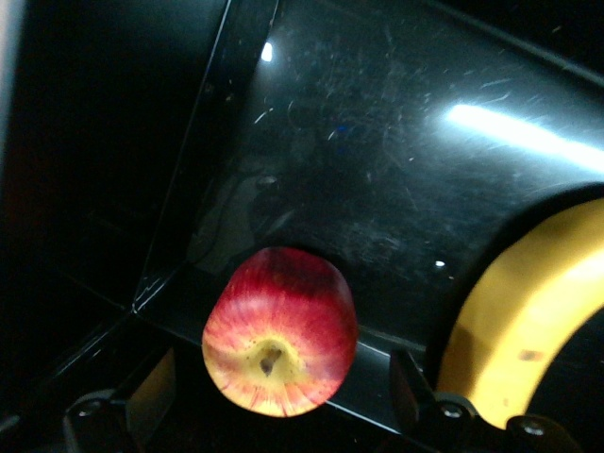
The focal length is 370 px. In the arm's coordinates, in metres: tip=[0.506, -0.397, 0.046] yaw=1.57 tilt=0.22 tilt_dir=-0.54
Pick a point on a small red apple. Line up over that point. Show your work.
Small red apple: pixel (281, 329)
Where the gripper would land: (282, 368)
Offset right in the picture ≈ 0.004 m
Offset up in the picture ≈ 0.029 m
Picture right, in the arm's axes = (cos(yaw), sin(yaw)) = (cos(1.57), sin(1.57)) = (0.001, 1.000)
Picture up, in the arm's axes = (-sin(yaw), cos(yaw)) = (-1.000, 0.001)
Move = offset right · picture right + offset up · picture up = 0.004 · (0.001, 1.000) + 0.029 · (-1.000, 0.001) = (-0.029, 0.004) m
Goal = tip + move = (0.506, -0.397) + (-0.029, 0.004) = (0.477, -0.393) m
Length of the move = √((-0.029)² + 0.004²) = 0.029 m
Already lined up (within 0.02 m)? 0.029 ≥ 0.02, so no
